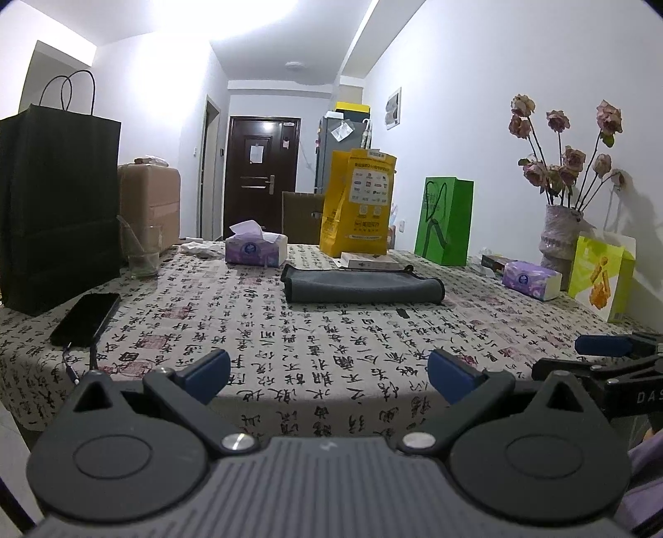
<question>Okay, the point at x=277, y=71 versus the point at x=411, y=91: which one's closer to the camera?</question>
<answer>point at x=411, y=91</answer>
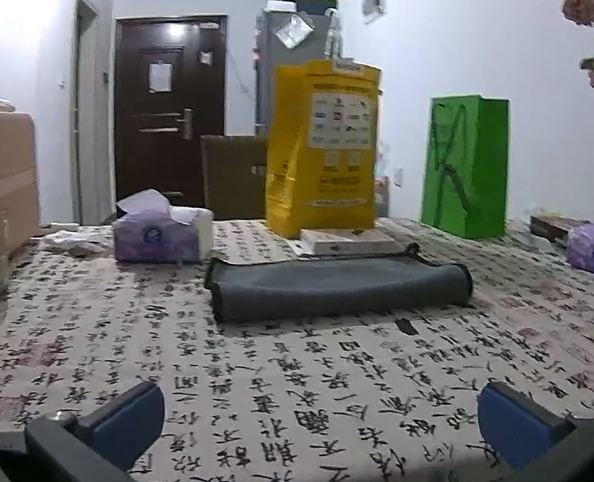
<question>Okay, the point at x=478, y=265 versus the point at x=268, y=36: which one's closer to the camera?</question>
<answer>point at x=478, y=265</answer>
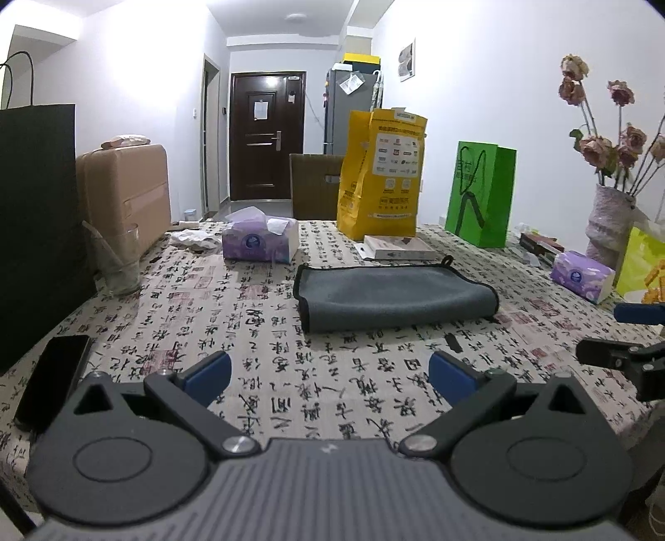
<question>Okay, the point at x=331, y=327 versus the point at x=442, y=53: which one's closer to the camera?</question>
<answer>point at x=331, y=327</answer>
